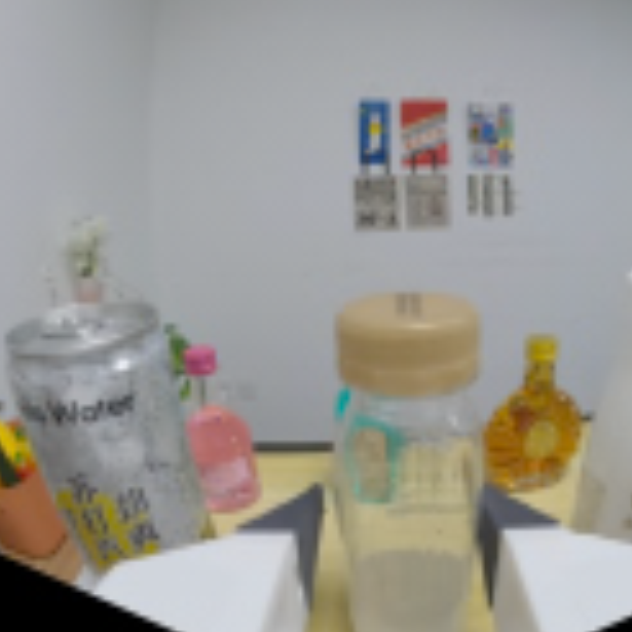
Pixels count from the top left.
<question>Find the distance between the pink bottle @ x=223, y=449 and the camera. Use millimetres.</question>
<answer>about 242 millimetres</answer>
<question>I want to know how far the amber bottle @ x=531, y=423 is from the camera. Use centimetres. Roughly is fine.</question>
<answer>about 23 centimetres</answer>
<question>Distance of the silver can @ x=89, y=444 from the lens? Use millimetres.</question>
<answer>about 106 millimetres</answer>
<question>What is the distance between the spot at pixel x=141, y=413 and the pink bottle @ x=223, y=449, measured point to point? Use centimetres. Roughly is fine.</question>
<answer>about 14 centimetres</answer>
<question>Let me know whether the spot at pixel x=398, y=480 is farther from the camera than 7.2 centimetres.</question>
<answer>yes</answer>
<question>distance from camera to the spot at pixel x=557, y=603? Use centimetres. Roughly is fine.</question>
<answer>about 6 centimetres</answer>
